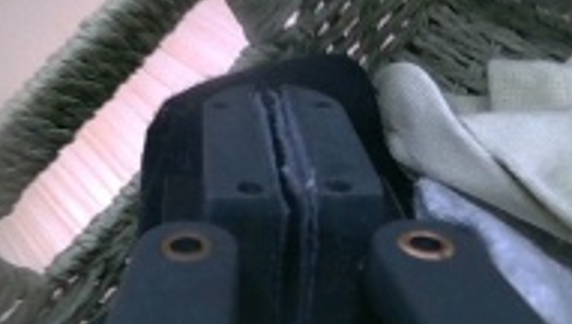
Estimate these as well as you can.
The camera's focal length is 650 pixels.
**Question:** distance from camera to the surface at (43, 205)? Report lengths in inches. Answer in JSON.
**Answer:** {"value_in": 10.0}

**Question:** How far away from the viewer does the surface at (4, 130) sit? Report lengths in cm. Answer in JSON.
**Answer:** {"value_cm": 12.2}

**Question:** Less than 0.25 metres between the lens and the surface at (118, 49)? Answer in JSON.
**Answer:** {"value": true}

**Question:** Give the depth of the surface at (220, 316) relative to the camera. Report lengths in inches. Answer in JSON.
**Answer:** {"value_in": 2.4}

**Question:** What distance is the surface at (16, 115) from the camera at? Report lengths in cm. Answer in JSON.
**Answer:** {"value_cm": 12.2}

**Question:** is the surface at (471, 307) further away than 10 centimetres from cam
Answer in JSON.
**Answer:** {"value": false}

